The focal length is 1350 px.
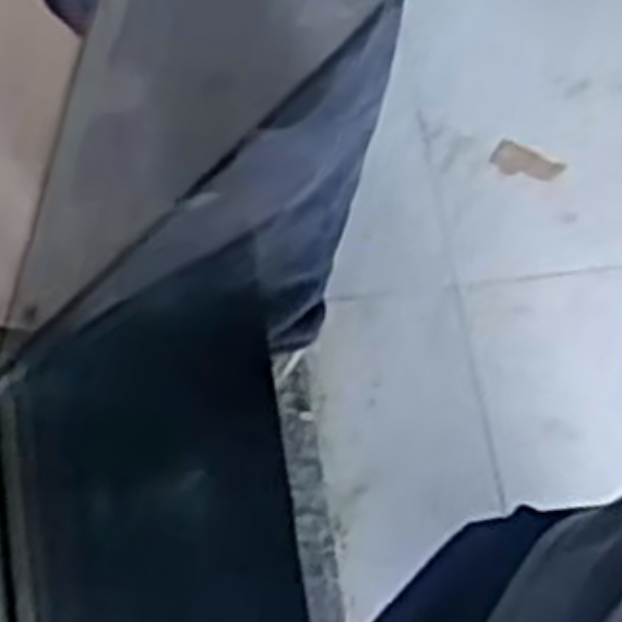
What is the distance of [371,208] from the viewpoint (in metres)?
1.733

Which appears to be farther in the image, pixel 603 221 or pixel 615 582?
pixel 603 221

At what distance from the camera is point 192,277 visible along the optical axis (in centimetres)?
133.8

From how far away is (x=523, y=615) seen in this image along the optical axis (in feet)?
2.307

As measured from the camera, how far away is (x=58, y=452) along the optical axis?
4.754 ft

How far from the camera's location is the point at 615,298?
169.5 centimetres

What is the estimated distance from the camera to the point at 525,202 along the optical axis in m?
1.745

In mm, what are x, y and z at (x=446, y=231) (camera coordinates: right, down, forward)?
(170, -100, 1729)

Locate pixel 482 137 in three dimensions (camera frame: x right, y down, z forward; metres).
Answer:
(0.220, -0.223, 1.767)

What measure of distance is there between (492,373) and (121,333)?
0.508 meters

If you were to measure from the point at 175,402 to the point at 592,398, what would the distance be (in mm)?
541

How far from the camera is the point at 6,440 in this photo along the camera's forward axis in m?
1.590

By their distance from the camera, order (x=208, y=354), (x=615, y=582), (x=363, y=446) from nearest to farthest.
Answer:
(x=615, y=582) < (x=208, y=354) < (x=363, y=446)

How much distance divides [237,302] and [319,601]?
37.7 cm

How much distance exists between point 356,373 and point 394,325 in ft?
0.267

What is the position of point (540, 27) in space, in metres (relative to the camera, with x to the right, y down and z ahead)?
(0.285, -0.353, 1.723)

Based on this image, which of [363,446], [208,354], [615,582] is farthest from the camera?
[363,446]

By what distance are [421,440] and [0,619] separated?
21.50 inches

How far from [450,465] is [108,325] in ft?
1.538

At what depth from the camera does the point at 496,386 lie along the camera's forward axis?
65.69 inches

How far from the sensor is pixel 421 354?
5.486 feet

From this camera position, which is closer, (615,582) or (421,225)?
(615,582)
